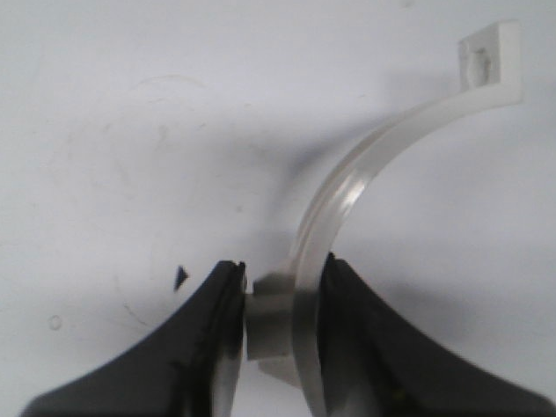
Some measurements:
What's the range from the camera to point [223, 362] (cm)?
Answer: 9.3 centimeters.
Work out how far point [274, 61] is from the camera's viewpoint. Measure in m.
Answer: 0.163 meters.
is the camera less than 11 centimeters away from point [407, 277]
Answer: No.
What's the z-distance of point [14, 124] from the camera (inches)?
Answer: 6.3 inches.
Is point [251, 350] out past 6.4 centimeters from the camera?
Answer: Yes.
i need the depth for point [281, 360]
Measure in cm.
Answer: 12.2 centimeters.
